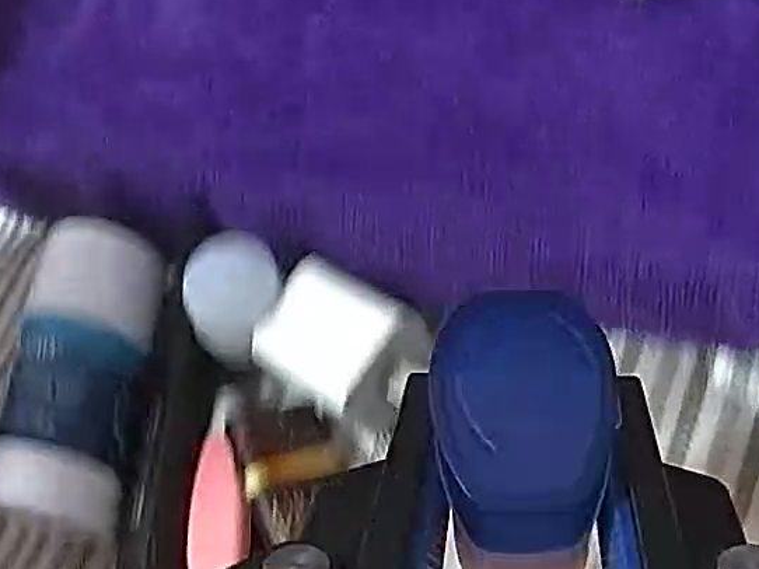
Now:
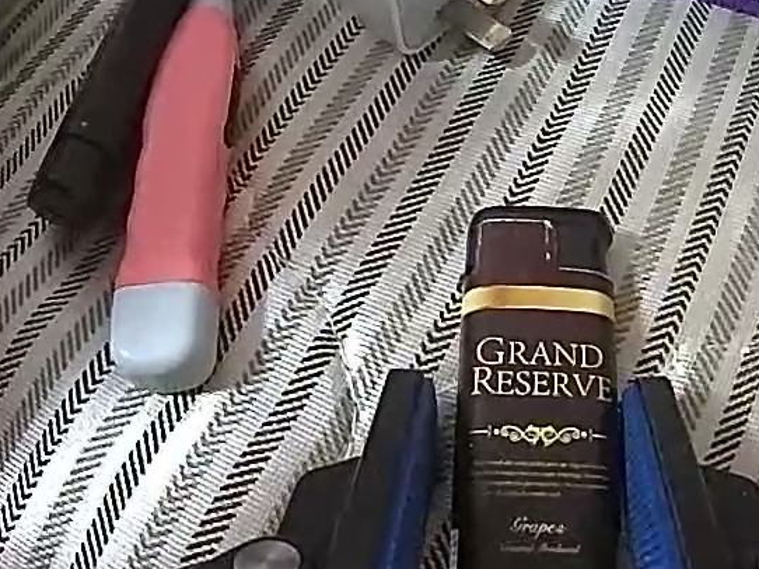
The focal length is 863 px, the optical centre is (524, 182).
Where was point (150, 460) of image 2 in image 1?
out of view
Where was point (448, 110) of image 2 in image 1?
hidden
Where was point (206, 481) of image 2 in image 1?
out of view
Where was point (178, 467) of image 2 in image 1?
out of view
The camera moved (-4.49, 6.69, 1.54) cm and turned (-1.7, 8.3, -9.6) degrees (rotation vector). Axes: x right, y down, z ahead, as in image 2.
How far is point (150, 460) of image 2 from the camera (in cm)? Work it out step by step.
In image 1: out of view, so can't triangulate
Depth ≈ 11.7 cm
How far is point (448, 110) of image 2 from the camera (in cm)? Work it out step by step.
In image 1: hidden, so can't triangulate
Depth ≈ 15.8 cm
